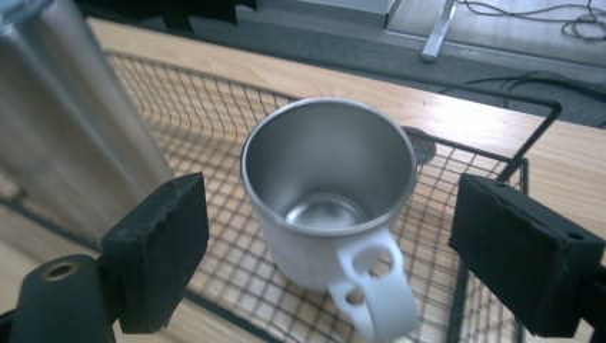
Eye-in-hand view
Q: How much distance lies between pixel (310,42) and the point located at (329,193), point to point? A rough figure will do.
A: I get 1498 mm.
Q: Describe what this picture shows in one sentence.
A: A pair of black gripper fingers is positioned around an empty cup with a handle, which stands in a wire tray on a wooden surface near a shiny metal cylinder.
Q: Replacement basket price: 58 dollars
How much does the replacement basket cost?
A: The replacement basket costs 58 dollars.
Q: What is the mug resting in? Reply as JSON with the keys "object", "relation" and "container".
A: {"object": "mug", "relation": "in", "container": "black wire basket"}
Q: Can you tell how much farther the camera is from pixel (460,307) than from the tall metal cylinder located at (65,113)? A rough figure will do.
A: Estimated 33 mm.
